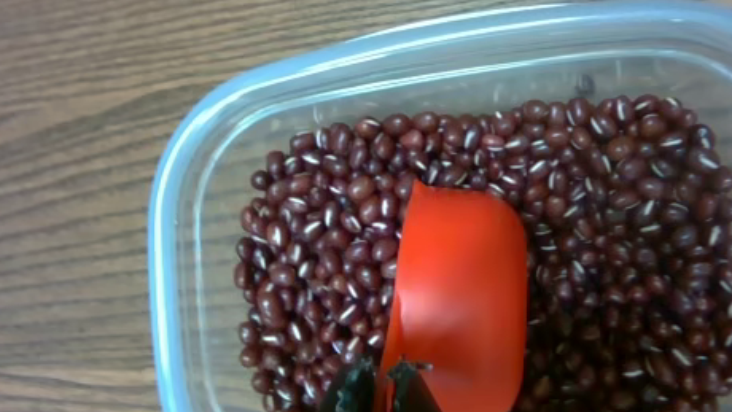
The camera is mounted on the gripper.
Which of these two is further from the camera: point (210, 153), point (182, 99)?
(1) point (210, 153)
(2) point (182, 99)
Answer: (2) point (182, 99)
What's the as-the-crow-flies distance from point (78, 288) to point (221, 43)?
(1) 1.1 in
(2) 0.5 in
(3) 4.9 in
(4) 2.3 in
Answer: (3) 4.9 in
Estimate how far from the lens point (221, 43) is.
(1) 28.3 in
(2) 15.5 in
(3) 8.5 in
Answer: (3) 8.5 in
Now determine: point (78, 288) or point (155, 260), which is farther from the camera?
(1) point (155, 260)
(2) point (78, 288)
Answer: (2) point (78, 288)
Range to point (48, 382)?
(1) 36.4 in
(2) 72.1 in
(3) 18.4 in
(4) 9.3 in
Answer: (4) 9.3 in
